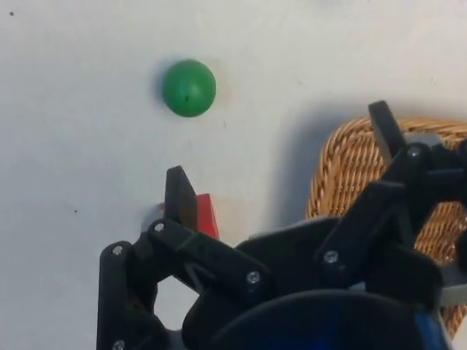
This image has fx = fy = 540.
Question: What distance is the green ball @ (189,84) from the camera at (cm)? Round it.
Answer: The green ball @ (189,84) sits about 41 centimetres away.

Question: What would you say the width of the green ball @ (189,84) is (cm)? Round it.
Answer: Approximately 4 centimetres.

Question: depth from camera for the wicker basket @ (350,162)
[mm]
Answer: The depth is 490 millimetres.

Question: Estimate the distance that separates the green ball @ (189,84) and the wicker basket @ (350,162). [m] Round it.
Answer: ~0.17 metres

